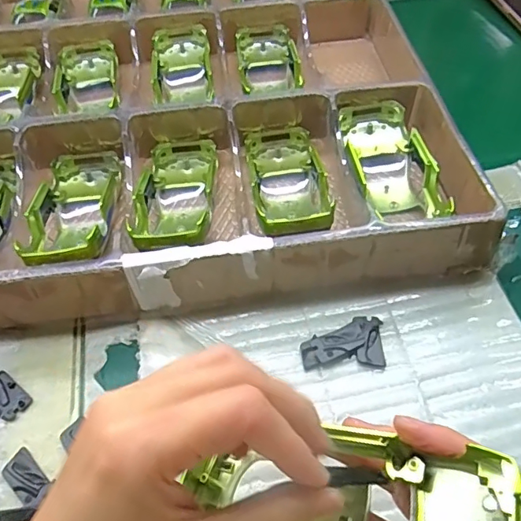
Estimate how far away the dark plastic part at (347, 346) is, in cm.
31.6
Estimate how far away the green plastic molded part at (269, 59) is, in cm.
48.8
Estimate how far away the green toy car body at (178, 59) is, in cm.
47.7
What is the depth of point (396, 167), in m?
0.37
